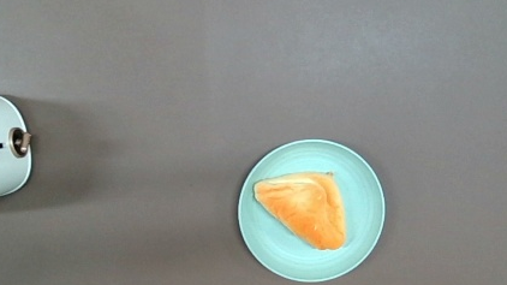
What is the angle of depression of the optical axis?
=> 84 degrees
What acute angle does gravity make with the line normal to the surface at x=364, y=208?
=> 6 degrees
